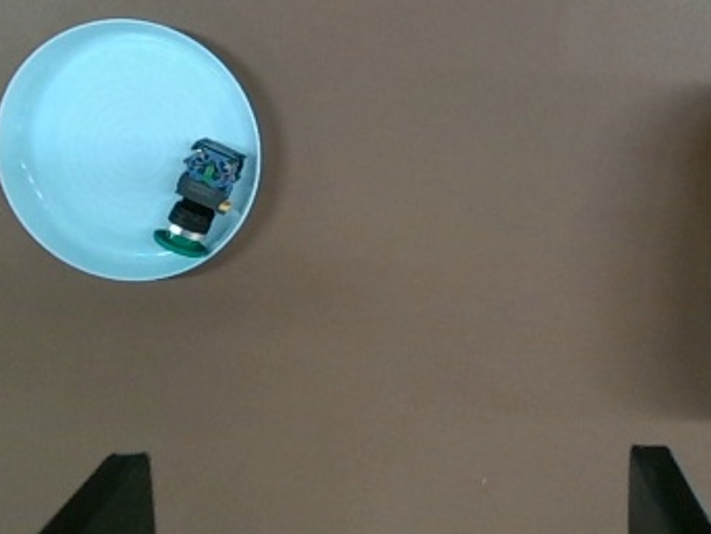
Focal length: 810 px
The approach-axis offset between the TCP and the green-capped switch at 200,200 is 387 mm.
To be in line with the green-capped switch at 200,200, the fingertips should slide 159 mm left.
